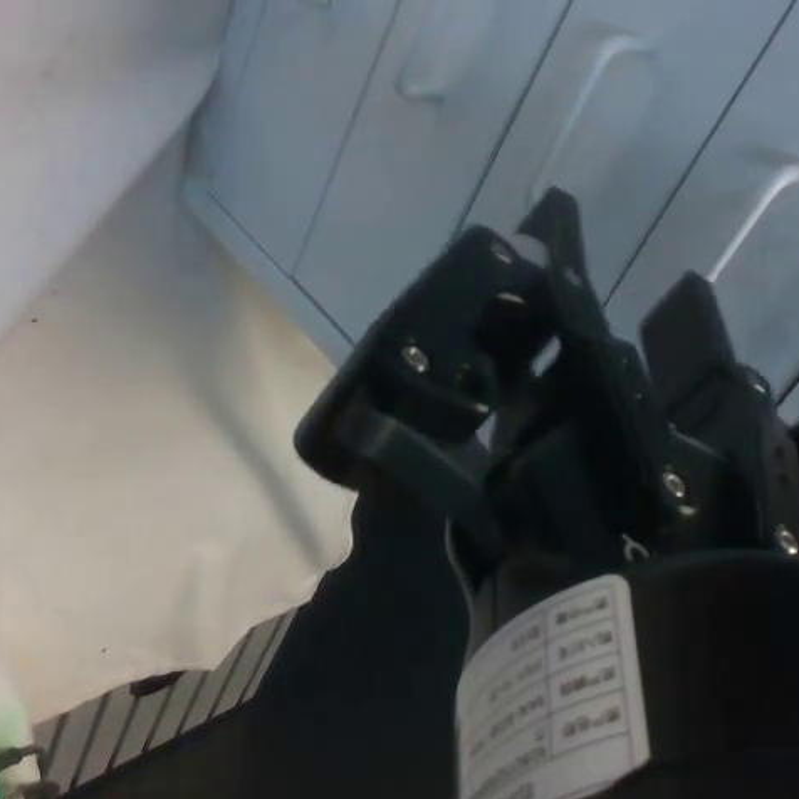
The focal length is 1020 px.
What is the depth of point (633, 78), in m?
0.361
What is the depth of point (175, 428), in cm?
69.5
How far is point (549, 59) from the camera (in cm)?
38.6
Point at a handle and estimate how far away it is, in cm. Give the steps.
Position in the image: (454, 29)
Edges: (420, 33), (472, 60)
Size in pixels = √((472 - 420)² + (60 - 33)²) = 59 px
Actual size ≈ 2.4 cm
Depth = focal length × actual size / size in pixels = 1020 × 2.4 / 59 = 41.5 cm
